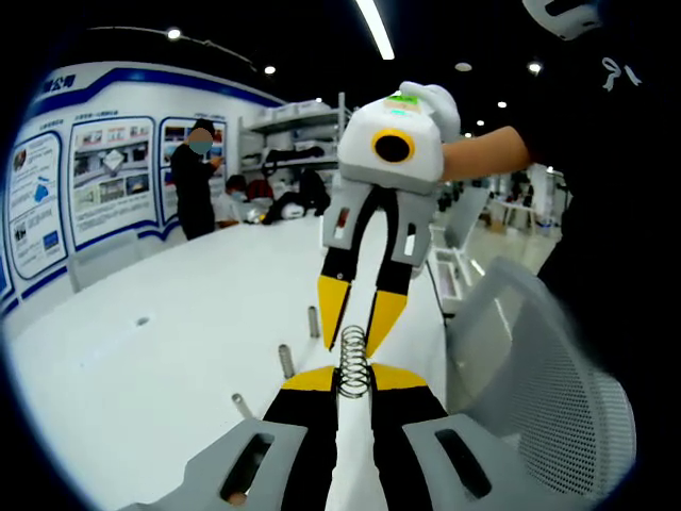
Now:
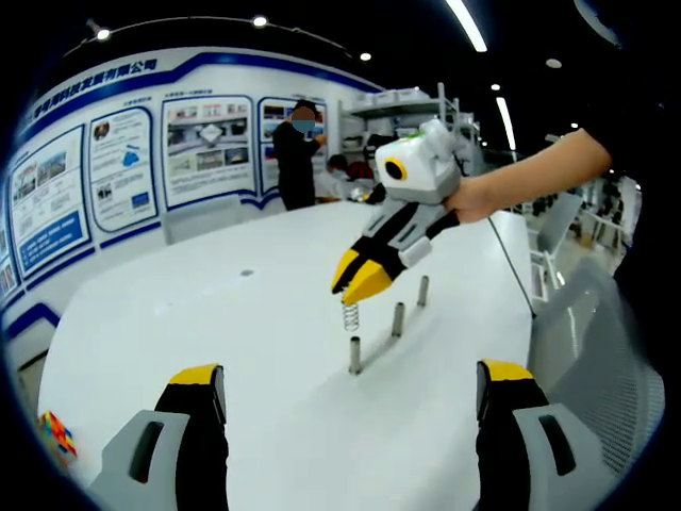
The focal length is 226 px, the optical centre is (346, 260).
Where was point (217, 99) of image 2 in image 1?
[122, 121]
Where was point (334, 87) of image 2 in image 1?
[236, 104]
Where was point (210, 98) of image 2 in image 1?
[115, 120]
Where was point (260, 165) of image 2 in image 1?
[160, 192]
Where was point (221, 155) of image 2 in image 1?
[123, 184]
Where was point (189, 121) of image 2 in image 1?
[94, 147]
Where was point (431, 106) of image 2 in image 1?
[331, 117]
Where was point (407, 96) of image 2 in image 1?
[306, 108]
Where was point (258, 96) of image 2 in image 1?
[160, 116]
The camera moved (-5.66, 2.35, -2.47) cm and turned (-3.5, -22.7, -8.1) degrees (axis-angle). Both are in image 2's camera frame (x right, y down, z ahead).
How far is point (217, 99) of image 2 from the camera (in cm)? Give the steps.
Same point in image 1: (122, 121)
Lens distortion: too large to triangulate
Depth by eye ≈ 150.0 cm
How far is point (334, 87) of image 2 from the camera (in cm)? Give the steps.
Same point in image 1: (236, 104)
Lens distortion: too large to triangulate
Depth by eye ≈ 240.9 cm
